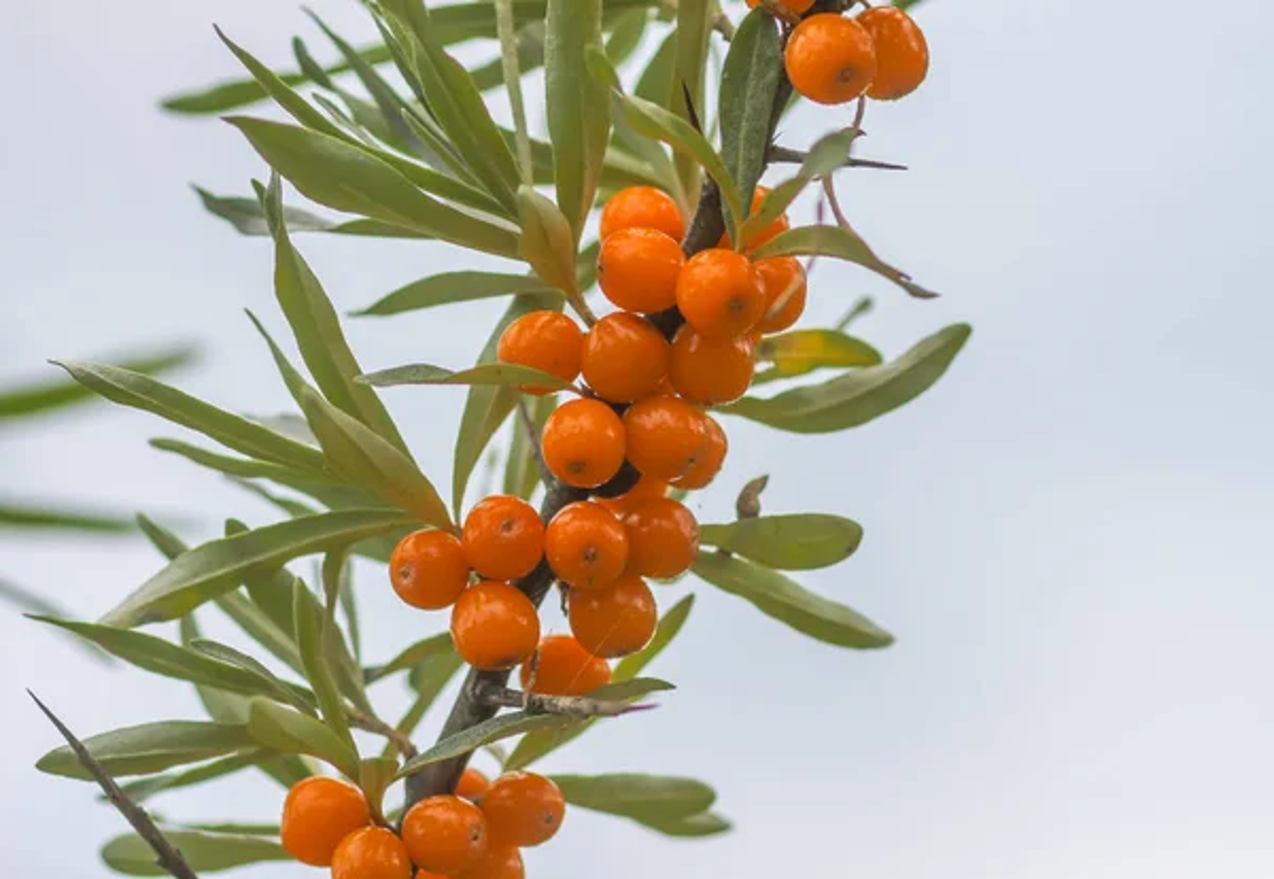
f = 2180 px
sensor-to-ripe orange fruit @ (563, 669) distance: 190 millimetres
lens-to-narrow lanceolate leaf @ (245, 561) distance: 188 millimetres
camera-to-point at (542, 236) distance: 179 millimetres
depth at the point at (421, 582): 183 millimetres
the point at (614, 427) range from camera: 177 millimetres
